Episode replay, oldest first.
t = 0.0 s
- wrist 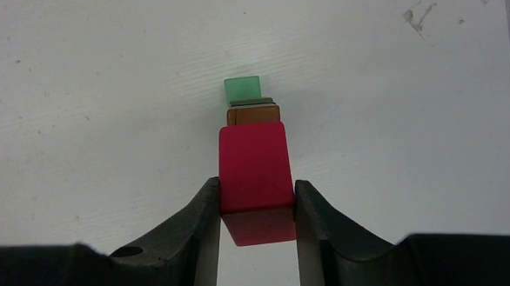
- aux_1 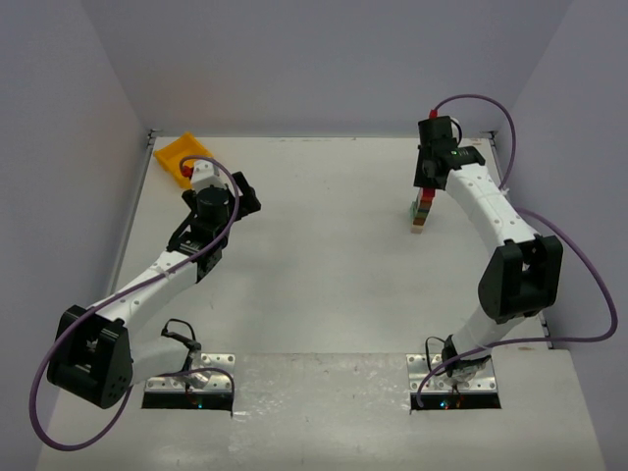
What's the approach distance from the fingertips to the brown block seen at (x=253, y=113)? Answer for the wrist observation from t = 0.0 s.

4.7 cm

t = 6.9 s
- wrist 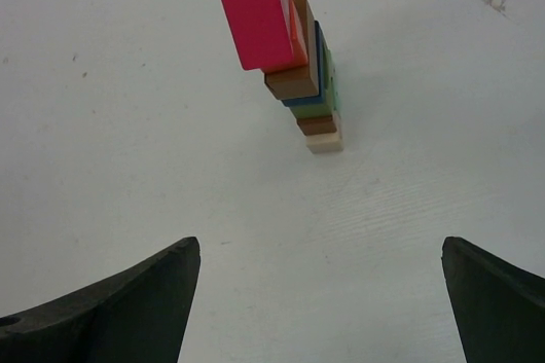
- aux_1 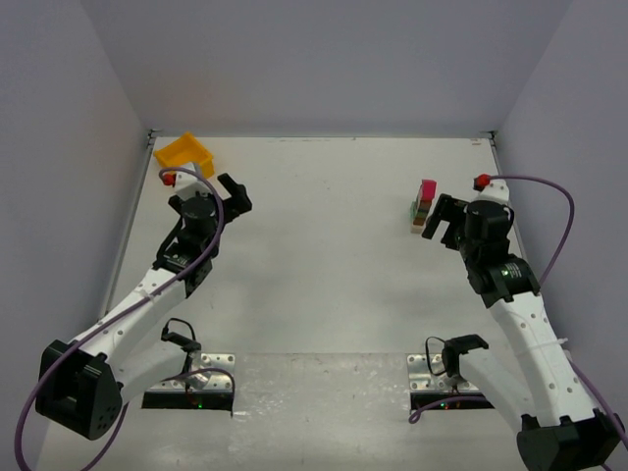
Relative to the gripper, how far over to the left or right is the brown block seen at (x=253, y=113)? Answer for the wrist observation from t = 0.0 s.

0.5 cm left

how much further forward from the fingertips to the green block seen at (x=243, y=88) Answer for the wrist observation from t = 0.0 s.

13.5 cm

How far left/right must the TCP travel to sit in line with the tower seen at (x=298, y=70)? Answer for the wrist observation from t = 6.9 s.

1.6 cm left

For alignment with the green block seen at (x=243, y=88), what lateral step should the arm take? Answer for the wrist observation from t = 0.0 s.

1.7 cm left

